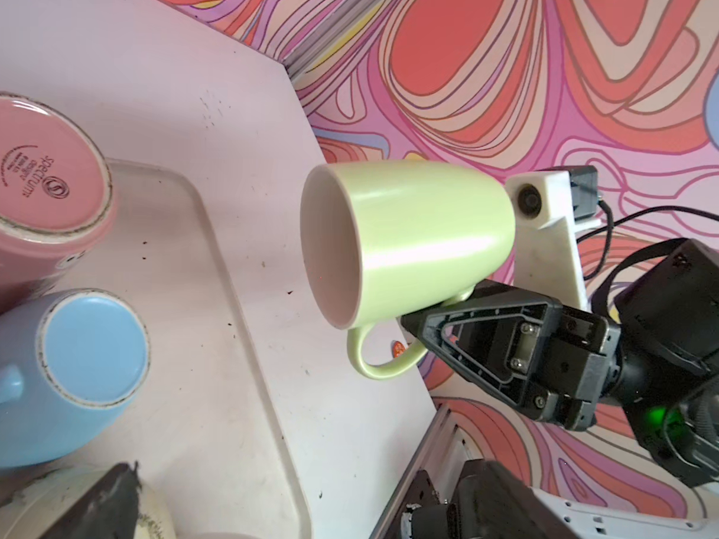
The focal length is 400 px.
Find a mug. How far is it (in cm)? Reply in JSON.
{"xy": [423, 238], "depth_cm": 19.4}
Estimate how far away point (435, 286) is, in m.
0.21
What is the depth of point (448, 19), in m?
0.70
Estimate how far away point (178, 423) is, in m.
0.33
